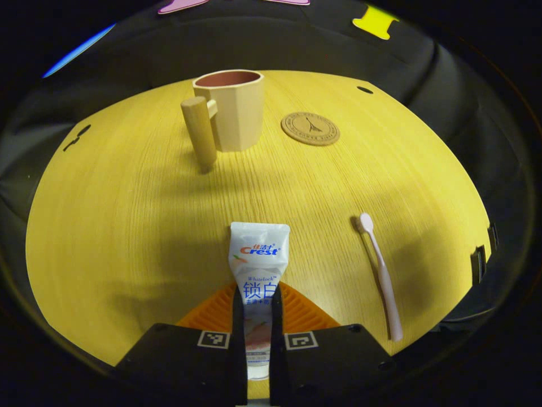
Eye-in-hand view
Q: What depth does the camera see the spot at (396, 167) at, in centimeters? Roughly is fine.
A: ~24 cm.
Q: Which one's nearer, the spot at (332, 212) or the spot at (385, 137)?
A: The spot at (332, 212).
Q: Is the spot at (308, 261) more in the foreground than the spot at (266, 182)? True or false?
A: True.
